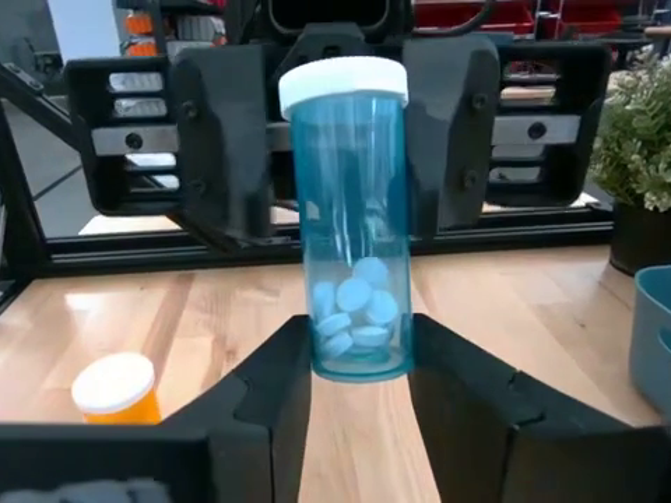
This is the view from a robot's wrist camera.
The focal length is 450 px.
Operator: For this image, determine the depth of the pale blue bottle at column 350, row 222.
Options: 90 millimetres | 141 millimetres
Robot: 90 millimetres
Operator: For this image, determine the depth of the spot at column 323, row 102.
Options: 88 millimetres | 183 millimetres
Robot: 88 millimetres
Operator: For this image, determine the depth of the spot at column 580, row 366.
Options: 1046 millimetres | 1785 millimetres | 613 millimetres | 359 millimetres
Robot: 359 millimetres
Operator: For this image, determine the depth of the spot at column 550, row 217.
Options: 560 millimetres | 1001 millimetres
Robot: 560 millimetres
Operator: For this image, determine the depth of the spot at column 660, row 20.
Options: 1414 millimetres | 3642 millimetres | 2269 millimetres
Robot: 3642 millimetres
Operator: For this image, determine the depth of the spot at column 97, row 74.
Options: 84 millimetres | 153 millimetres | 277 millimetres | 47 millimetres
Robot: 153 millimetres
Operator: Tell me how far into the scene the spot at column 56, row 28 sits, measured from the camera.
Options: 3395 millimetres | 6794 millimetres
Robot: 3395 millimetres
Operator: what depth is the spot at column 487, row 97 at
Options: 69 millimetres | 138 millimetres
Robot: 138 millimetres
